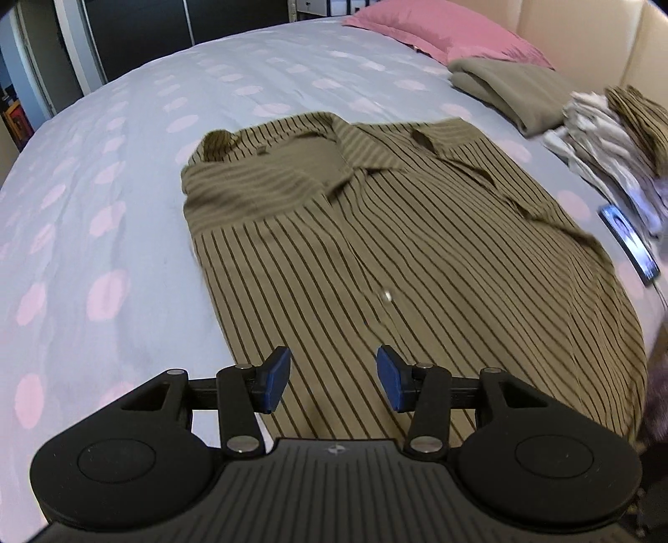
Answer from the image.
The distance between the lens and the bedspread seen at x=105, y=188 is 15.4 inches.
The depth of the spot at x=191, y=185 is 12.6 inches.
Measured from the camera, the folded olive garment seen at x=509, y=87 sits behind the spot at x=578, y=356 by 9.5 inches.
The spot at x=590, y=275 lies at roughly 11.0 inches from the camera.
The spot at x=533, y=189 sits 13.8 inches from the camera.
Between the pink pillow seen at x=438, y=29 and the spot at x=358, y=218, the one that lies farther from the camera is the pink pillow seen at x=438, y=29.
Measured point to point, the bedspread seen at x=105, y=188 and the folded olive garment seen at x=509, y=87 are 30.0 inches apart.
